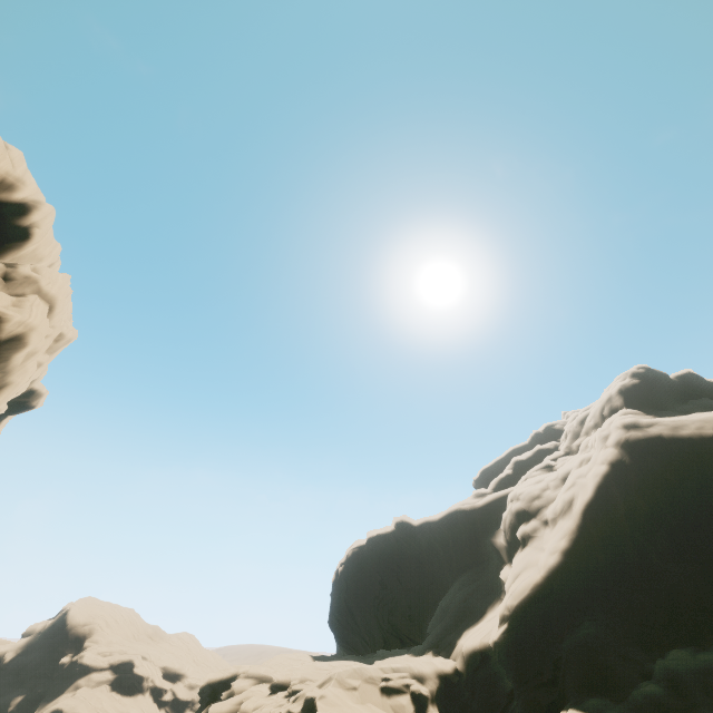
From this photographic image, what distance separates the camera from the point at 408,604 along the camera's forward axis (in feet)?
120

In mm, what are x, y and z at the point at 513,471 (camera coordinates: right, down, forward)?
(18056, 13301, 41125)

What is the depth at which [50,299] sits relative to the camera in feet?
83.0

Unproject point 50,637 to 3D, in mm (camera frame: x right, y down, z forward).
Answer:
(-59940, 55136, 69875)

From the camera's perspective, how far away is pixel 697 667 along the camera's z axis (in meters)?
15.4

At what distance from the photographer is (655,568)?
20109mm

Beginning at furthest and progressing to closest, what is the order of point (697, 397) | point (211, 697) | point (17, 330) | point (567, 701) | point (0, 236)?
point (697, 397), point (211, 697), point (0, 236), point (17, 330), point (567, 701)

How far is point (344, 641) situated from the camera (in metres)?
41.3

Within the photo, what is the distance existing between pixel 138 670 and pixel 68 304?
69.8 meters

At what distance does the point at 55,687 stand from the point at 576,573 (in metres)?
86.4

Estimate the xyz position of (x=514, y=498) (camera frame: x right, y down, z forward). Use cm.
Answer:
(1437, 1295, 3250)

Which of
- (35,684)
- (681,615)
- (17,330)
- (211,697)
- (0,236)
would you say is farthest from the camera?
(35,684)

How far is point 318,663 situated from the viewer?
80.4 ft

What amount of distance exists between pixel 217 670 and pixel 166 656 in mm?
14543

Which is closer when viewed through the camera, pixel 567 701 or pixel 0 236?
pixel 567 701

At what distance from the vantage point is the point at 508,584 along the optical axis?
23.2 meters

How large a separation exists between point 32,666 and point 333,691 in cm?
8414

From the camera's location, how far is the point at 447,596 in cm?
3073

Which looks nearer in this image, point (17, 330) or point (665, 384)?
point (17, 330)

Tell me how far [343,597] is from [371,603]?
4.35 meters

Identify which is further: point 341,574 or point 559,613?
point 341,574

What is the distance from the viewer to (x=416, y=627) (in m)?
35.4

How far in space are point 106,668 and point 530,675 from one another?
8035 centimetres
